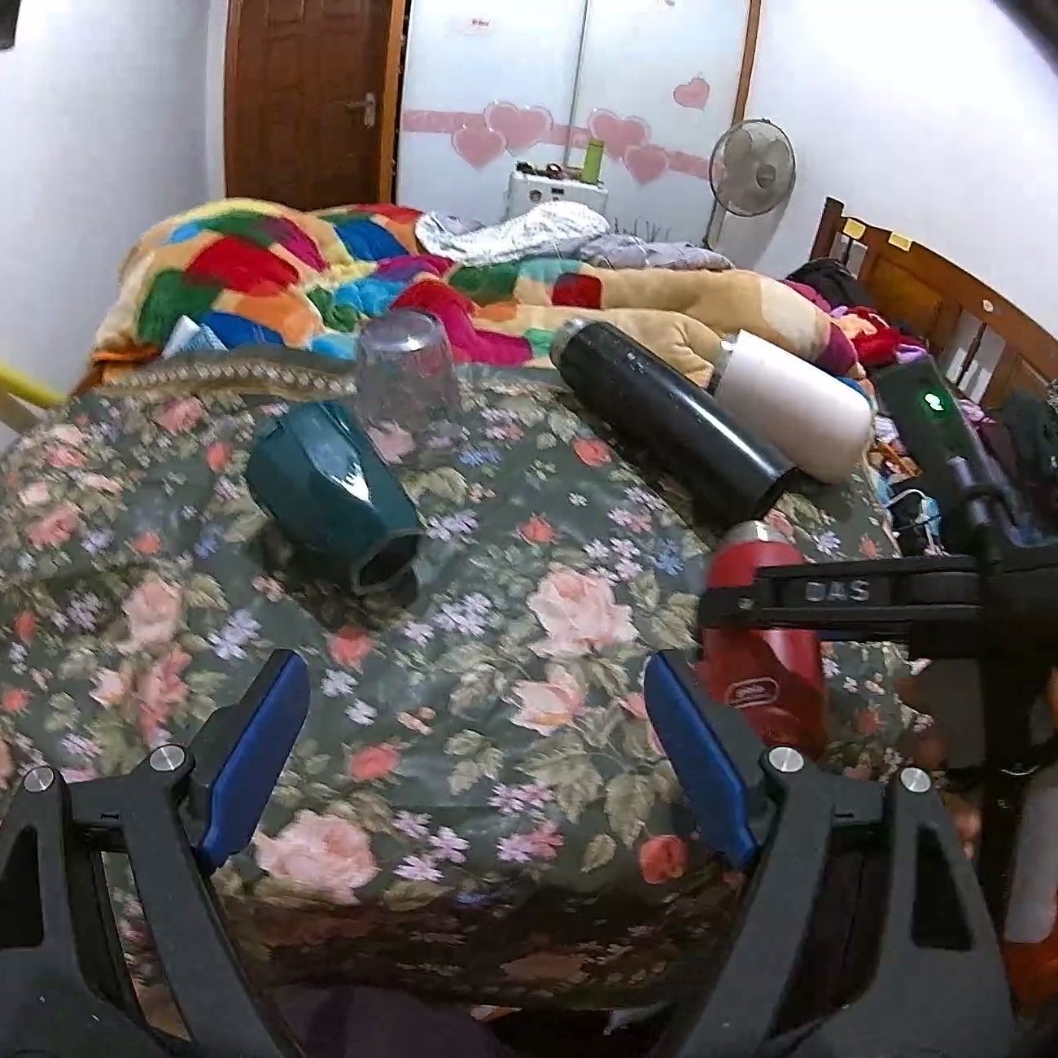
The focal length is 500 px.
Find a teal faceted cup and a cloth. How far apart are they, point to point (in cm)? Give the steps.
Teal faceted cup: pixel (334, 504), depth ≈ 21.9 cm
Cloth: pixel (395, 651), depth ≈ 22.9 cm
Offset in the image plane ≈ 7.3 cm
Depth offset = 22.9 - 21.9 = 1.0 cm
Distance = √(offset in the image plane² + depth offset²) = √(7.3² + 1.0²) = 7.4 cm
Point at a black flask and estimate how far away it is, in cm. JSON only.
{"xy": [672, 420], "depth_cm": 29.5}
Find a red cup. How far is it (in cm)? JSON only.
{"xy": [762, 642], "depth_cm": 17.3}
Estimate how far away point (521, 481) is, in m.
0.312
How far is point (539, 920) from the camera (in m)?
0.167
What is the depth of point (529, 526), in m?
0.288
